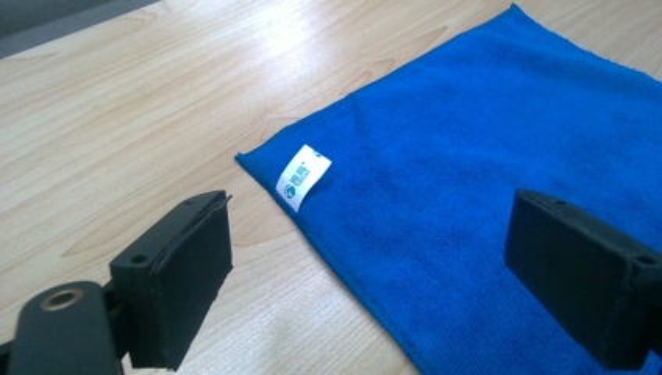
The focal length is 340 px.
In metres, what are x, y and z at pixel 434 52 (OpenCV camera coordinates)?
(0.085, -0.112, 0.280)

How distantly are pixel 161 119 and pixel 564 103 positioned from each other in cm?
29.4

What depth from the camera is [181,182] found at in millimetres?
205

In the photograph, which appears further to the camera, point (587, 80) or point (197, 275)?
point (587, 80)

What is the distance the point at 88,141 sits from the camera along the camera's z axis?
0.218 m

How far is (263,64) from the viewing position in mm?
263

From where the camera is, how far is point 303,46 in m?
0.277

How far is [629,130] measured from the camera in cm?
24.4

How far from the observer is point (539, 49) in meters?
0.287

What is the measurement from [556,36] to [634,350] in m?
0.322

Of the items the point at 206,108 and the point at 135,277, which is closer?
the point at 135,277

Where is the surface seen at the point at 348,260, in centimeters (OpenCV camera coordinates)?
(0.9, 3.9, 18.4)

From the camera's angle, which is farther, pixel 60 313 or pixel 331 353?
pixel 331 353

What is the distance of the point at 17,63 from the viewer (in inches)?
9.88

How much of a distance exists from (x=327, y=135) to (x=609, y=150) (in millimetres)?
196

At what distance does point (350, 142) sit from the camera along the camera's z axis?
22.5 centimetres

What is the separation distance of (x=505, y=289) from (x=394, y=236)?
2.50 inches
